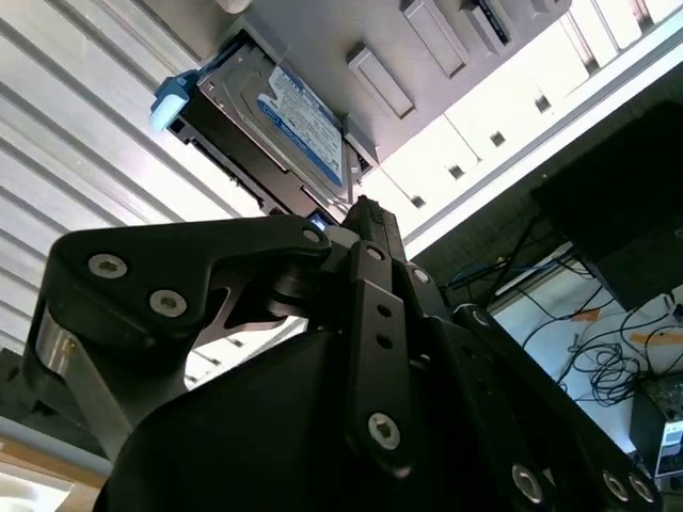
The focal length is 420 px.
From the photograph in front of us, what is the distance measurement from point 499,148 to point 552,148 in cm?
4.2

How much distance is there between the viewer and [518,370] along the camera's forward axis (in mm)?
105

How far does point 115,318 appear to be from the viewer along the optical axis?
7.0 centimetres

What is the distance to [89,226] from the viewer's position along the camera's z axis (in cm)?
36.1

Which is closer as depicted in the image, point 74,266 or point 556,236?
point 74,266

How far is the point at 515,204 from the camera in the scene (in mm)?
1252

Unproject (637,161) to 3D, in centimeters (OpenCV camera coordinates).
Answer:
(74.2, -22.7, 104.3)

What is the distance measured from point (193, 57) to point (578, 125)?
0.291 metres

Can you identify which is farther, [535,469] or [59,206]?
[59,206]

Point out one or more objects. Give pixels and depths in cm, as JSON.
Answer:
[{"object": "grey holder", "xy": [427, 64], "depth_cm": 28.9}, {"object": "blue bracket", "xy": [172, 98], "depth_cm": 14.8}, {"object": "ribbed metal table", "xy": [64, 160], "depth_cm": 32.8}, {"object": "disk", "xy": [294, 122], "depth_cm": 21.7}]

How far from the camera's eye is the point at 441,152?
33.4 centimetres

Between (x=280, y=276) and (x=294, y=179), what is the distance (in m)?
0.077

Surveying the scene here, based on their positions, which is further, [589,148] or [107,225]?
[589,148]

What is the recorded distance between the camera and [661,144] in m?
1.019

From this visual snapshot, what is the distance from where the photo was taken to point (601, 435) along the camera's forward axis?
0.093m

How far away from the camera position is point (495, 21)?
25.5 centimetres

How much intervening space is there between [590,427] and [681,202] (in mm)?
1083

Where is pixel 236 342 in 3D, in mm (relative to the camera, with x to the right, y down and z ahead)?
(-110, 96, 448)
